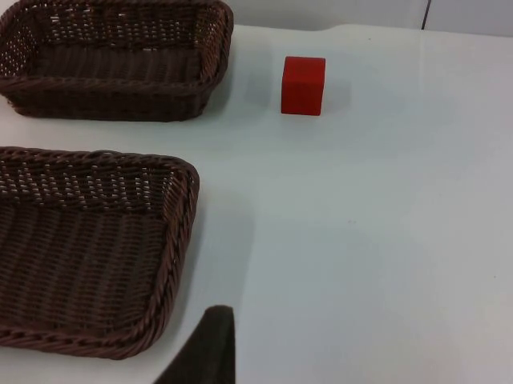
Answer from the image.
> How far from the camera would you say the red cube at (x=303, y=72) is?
57.2 cm
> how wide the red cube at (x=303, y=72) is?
4.7 cm
